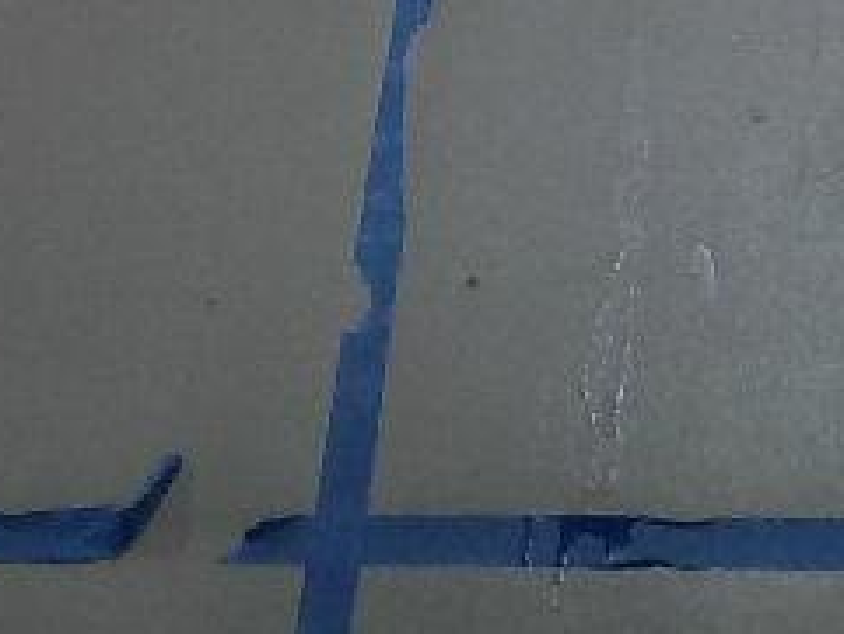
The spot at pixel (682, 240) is zero millimetres above the table.
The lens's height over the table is two hundred seventy-eight millimetres.
